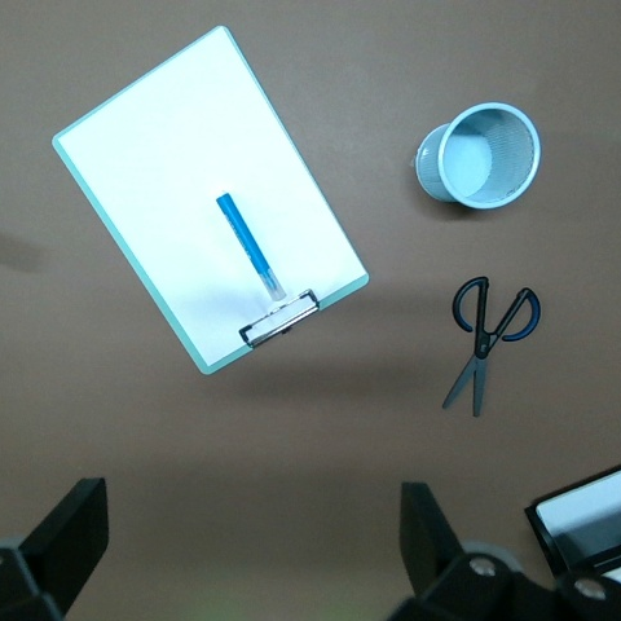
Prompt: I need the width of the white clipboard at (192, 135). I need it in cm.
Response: 22.1

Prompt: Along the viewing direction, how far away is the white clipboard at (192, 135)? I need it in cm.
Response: 53.1

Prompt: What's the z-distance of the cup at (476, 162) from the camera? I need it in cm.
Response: 52.5

